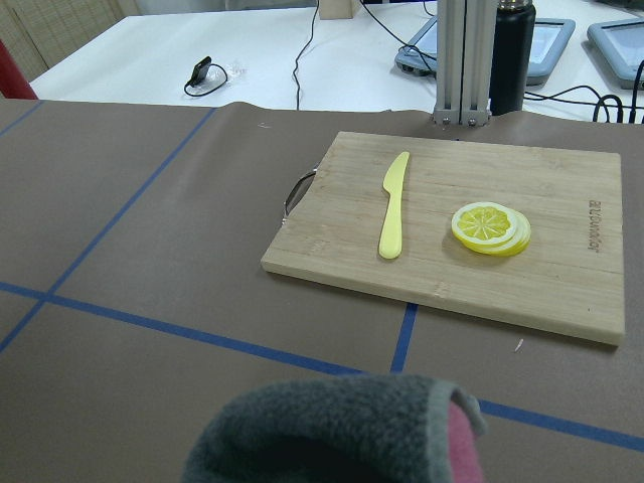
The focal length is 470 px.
**Question:** how far is it pixel (181, 400) to pixel (243, 176)
In centimeters, please.
**Answer:** 31.0

**Question:** What depth would a depth sensor at the camera report for pixel (443, 214), in centimeters?
**Answer:** 48.3

**Question:** Distance between pixel (188, 193) and pixel (443, 214) please
In centimeters, please.
**Answer:** 33.0

**Question:** Give me the depth of pixel (181, 400). In centimeters, please.
**Answer:** 40.3

**Question:** Of the two, pixel (223, 189) and pixel (461, 223), which one is farther back?
**Answer:** pixel (223, 189)

